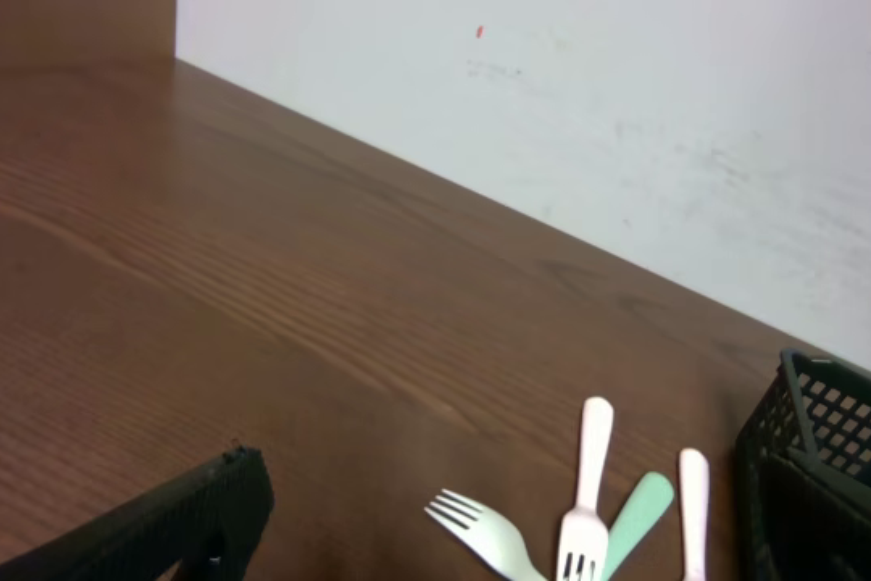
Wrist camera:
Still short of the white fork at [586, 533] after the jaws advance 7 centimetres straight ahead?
yes
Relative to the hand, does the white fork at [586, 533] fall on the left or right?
right
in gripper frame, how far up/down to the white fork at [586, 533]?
down: 18.5 centimetres
